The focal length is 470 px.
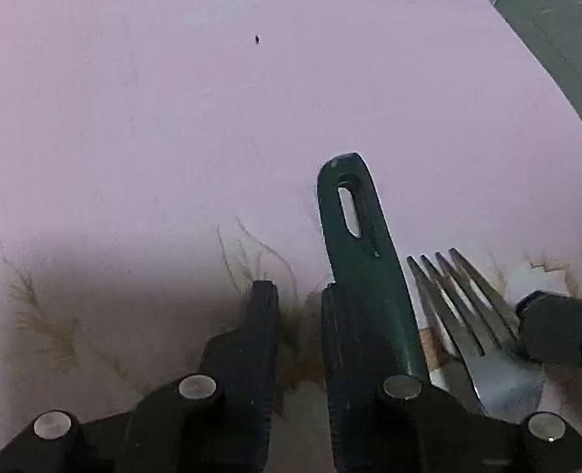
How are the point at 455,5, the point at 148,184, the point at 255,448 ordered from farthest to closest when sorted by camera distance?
the point at 455,5, the point at 148,184, the point at 255,448

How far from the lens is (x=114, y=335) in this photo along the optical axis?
4.39 inches

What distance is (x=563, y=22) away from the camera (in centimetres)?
58.8

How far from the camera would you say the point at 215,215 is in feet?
0.441

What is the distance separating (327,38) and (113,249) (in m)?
0.115

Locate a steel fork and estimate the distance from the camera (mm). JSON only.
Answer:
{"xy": [469, 320], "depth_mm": 143}

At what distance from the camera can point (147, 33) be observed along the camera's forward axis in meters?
0.146

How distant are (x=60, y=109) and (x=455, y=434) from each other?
133 millimetres

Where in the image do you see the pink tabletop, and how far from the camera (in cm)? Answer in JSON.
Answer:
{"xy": [79, 75], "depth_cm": 13.3}

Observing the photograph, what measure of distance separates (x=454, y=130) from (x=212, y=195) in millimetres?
102

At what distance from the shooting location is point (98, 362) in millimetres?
107

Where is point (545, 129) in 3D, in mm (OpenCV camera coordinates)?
(121, -48, 196)

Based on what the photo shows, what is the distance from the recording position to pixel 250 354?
0.301 ft

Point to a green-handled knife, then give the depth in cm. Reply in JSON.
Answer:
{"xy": [366, 251], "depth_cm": 14.3}

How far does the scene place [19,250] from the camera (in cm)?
11.1

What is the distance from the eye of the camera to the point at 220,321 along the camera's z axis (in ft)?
0.401

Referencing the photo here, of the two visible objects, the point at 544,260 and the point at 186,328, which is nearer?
the point at 186,328

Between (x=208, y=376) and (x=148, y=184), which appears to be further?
(x=148, y=184)

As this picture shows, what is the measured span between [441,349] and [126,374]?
91mm

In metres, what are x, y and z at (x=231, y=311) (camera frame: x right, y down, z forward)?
(-0.016, 0.020, 0.124)
